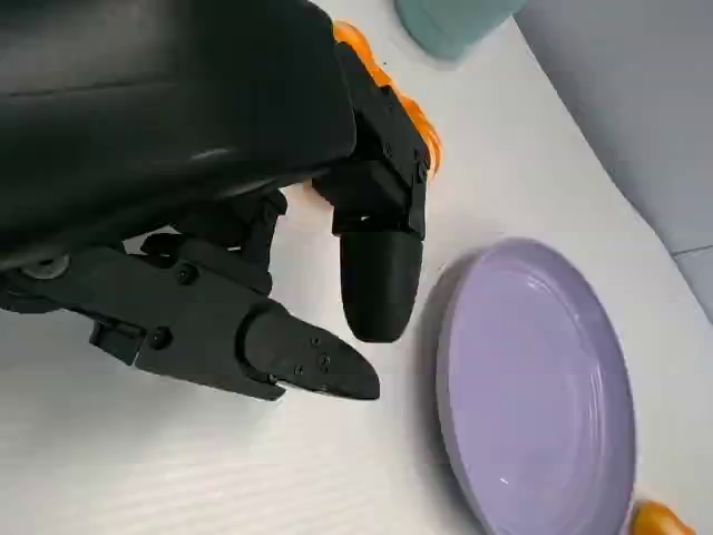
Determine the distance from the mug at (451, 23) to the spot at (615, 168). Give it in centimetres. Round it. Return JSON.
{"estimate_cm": 32}

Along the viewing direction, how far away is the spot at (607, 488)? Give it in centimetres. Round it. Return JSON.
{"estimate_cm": 28}

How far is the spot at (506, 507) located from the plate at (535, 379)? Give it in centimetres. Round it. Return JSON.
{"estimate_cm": 8}

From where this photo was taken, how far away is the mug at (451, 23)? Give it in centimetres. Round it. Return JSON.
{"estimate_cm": 29}

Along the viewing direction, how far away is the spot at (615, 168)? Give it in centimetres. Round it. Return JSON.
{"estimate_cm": 50}

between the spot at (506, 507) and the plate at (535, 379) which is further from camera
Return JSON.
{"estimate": "plate at (535, 379)"}

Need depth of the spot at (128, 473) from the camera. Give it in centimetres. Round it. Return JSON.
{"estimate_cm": 15}

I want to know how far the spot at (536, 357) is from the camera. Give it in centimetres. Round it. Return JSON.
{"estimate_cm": 30}

